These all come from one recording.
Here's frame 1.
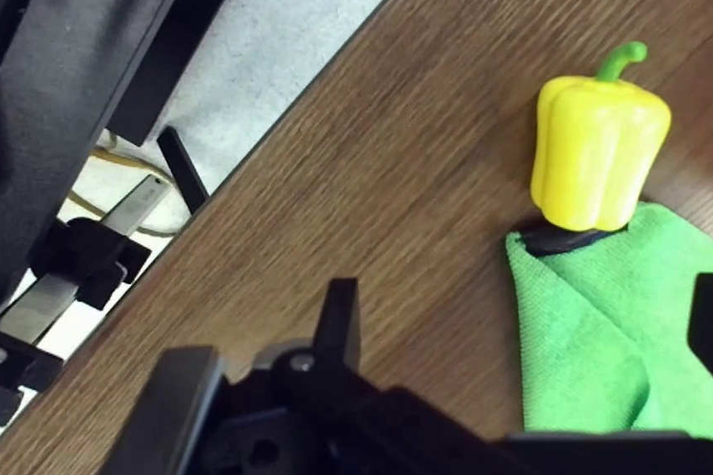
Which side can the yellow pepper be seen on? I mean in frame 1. right
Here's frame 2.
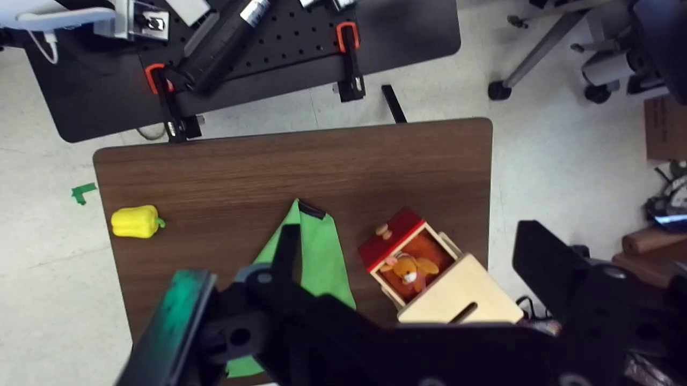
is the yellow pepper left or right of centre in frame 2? left
